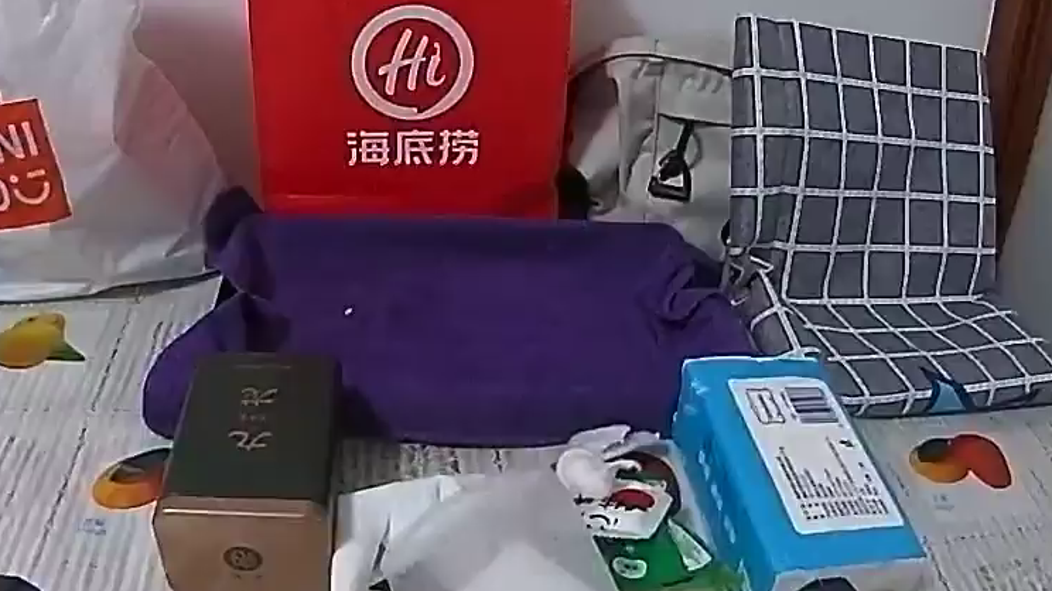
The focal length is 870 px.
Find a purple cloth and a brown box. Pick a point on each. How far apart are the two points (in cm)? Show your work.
Purple cloth: pixel (450, 331), depth ≈ 58.9 cm
Brown box: pixel (248, 487), depth ≈ 38.1 cm
Gap across the image ≈ 12.1 cm
Depth gap = 58.9 − 38.1 = 20.8 cm
Distance = √(gap across the image² + depth gap²) = √(12.1² + 20.8²) = 24.1 cm
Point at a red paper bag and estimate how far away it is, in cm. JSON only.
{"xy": [415, 48], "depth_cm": 58.4}
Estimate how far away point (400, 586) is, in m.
0.362
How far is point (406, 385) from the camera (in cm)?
48.7
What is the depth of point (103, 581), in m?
0.407
